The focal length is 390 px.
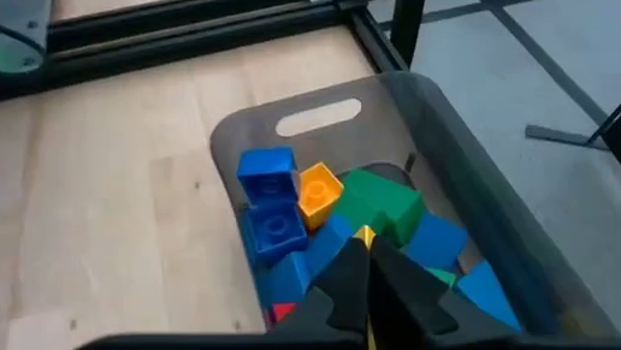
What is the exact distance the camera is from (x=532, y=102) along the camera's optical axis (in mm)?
1338

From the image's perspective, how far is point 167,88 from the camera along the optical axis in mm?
364

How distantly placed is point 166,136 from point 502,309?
0.909 ft

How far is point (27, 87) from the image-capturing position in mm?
364

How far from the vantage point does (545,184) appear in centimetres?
113.3

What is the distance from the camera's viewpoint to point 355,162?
0.975ft

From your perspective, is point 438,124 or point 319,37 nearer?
point 438,124

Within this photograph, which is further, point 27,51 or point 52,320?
point 27,51

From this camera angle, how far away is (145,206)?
29.3 centimetres

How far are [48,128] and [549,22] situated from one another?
1864 millimetres

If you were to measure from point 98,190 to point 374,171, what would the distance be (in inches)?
8.28

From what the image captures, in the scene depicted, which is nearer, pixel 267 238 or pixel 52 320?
pixel 267 238

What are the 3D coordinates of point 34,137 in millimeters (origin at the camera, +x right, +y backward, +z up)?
(-231, -339, 31)

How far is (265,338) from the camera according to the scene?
0.035 m

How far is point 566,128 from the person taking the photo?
126.5 centimetres

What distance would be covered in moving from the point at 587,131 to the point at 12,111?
4.881ft

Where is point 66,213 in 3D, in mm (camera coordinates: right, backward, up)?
(-178, -293, -28)

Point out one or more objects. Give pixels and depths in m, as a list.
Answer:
- grey bin (453, 159): 0.261 m
